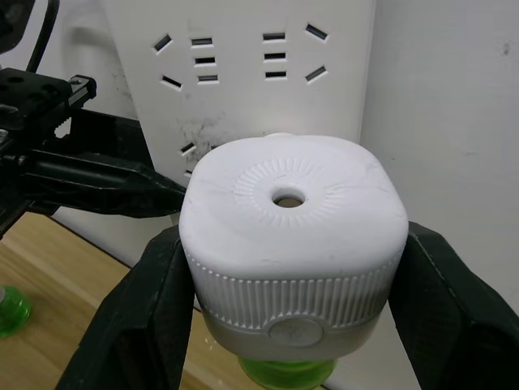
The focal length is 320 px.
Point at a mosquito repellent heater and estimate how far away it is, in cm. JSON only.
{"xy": [292, 215], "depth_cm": 7.5}
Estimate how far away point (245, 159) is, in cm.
9.4
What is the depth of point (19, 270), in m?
0.36
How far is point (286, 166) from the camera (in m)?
0.09
